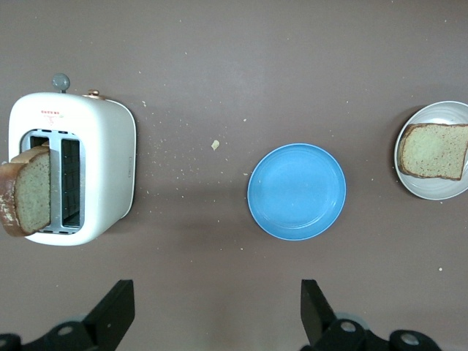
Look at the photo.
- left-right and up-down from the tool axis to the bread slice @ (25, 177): left by 249 millimeters; up by 48 millimeters
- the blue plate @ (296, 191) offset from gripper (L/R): right by 133 millimeters
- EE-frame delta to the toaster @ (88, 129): left by 194 millimeters; up by 110 millimeters; forward by 236 millimeters
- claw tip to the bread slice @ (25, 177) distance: 314 millimeters
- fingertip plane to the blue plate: 418 millimeters
